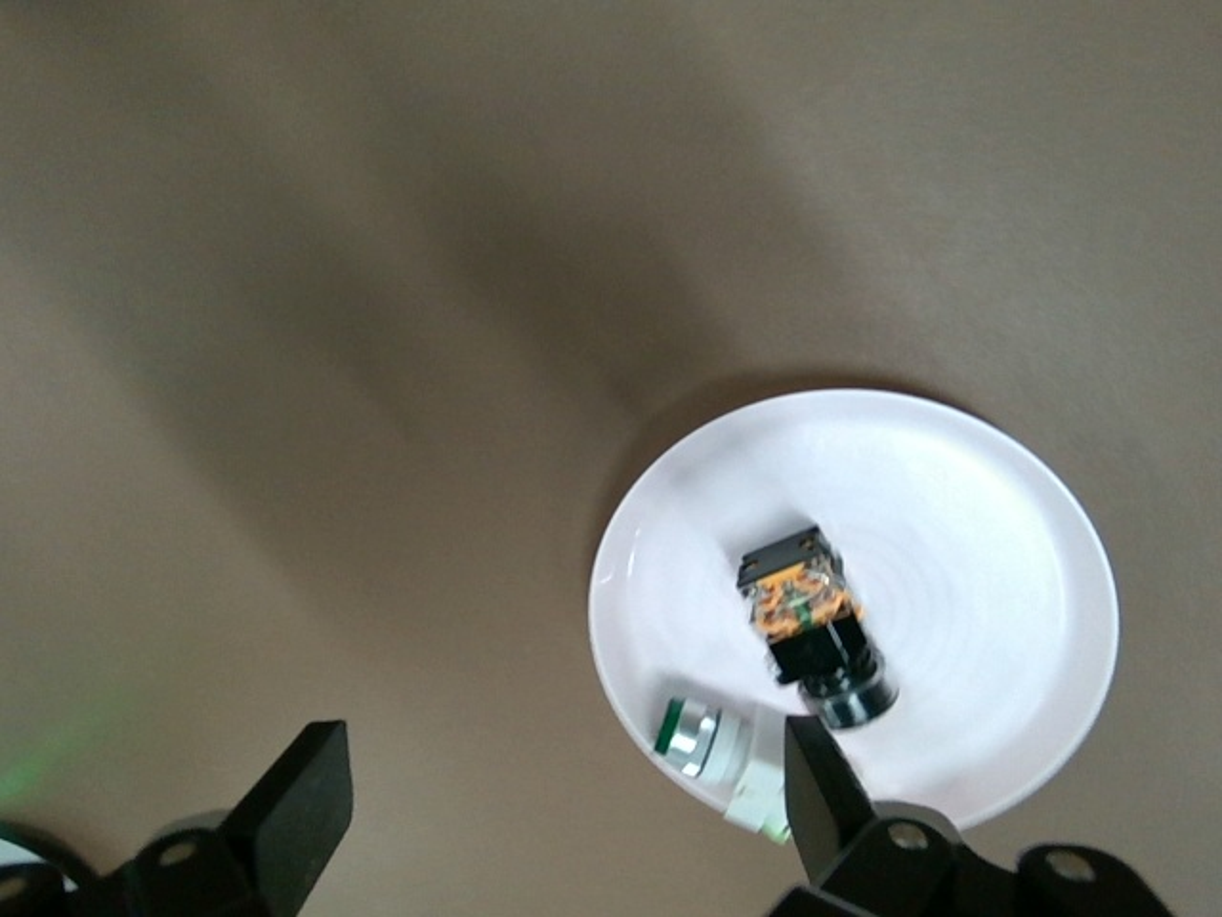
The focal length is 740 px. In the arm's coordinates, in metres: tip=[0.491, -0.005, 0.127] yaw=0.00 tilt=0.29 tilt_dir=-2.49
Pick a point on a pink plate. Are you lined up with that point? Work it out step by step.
Pink plate: pixel (993, 554)
Going straight down, the gripper lands at: (661, 524)
Gap right in the picture ≈ 0.119 m
Gap up in the picture ≈ -0.004 m
Picture right, in the arm's axes = (cos(yaw), sin(yaw)) = (cos(0.00), sin(0.00)) = (1.000, 0.000)
Picture up, in the arm's axes = (-sin(yaw), cos(yaw)) = (0.000, 1.000)
Move = gap right × picture right + gap up × picture up = 0.119 × (1.000, 0.000) + (-0.004) × (0.000, 1.000) = (0.119, -0.004) m
Goal = tip + move = (0.491, -0.005) + (0.119, -0.004) = (0.610, -0.009) m
Distance to move = √(0.119² + (-0.004)²) = 0.119 m
Lined up (within 0.02 m)? 0.119 ≥ 0.02, so no
